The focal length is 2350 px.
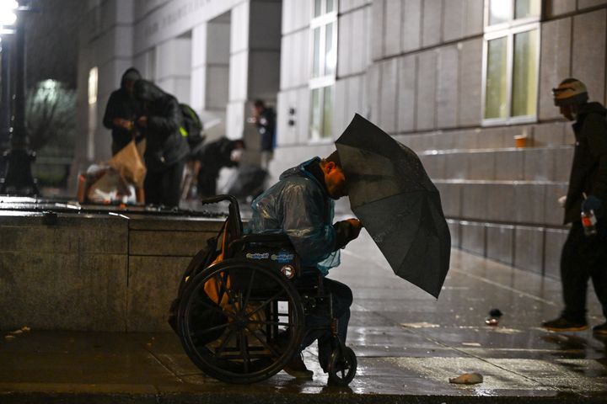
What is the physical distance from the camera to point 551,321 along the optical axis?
760 inches

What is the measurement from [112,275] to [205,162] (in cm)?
4001

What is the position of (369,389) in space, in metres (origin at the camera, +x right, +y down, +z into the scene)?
(0.38, 1.08, 13.46)

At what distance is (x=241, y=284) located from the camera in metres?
13.0

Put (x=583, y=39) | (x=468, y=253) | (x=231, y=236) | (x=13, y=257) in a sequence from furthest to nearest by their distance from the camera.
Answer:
(x=468, y=253)
(x=583, y=39)
(x=13, y=257)
(x=231, y=236)

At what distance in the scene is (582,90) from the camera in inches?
763

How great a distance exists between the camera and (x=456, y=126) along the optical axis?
3384 centimetres

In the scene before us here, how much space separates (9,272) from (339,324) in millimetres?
3709

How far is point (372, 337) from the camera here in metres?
17.7

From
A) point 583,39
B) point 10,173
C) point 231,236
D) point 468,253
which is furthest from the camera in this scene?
point 10,173

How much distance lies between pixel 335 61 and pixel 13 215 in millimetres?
33991

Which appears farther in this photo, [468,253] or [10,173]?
[10,173]

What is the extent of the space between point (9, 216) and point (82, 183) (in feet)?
28.9

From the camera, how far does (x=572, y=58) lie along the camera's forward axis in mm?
27828

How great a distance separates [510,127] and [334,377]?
17554 millimetres

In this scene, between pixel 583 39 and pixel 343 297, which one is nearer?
pixel 343 297

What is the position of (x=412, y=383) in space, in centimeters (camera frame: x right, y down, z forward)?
(65, 109, 1405)

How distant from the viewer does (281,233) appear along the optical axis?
13172mm

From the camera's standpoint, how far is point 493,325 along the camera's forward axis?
1964 centimetres

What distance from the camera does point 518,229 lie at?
29562mm

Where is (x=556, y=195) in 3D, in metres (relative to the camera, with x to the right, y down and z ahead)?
(3.00, -0.07, 27.78)

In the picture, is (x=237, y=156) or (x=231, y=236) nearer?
(x=231, y=236)

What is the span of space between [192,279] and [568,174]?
14581 millimetres
